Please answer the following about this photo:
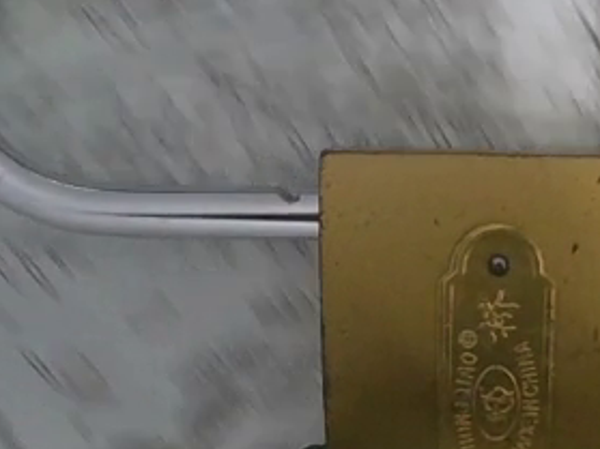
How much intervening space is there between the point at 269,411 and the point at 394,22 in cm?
6.4

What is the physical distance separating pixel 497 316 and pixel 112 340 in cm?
6.6

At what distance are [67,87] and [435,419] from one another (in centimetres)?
7.4

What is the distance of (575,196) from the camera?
12.1 cm

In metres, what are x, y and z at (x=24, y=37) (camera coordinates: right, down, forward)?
(-0.039, -0.027, 0.152)

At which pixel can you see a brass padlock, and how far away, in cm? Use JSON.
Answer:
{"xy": [504, 361], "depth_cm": 12.4}

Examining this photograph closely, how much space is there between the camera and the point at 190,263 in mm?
152

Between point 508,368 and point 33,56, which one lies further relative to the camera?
point 33,56

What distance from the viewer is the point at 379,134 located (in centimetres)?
14.1

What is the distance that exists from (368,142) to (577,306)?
0.133ft

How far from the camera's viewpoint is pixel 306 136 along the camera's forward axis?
14.4cm

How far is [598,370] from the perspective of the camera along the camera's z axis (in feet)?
0.40

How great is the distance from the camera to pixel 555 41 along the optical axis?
132 mm

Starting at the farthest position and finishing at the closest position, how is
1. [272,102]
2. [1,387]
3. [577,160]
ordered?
[1,387] > [272,102] > [577,160]

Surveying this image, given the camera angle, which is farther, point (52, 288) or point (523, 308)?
point (52, 288)

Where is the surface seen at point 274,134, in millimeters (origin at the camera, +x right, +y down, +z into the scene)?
(-3, -13, 145)

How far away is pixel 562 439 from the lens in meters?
0.12

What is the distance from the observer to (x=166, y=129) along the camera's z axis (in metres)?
0.15
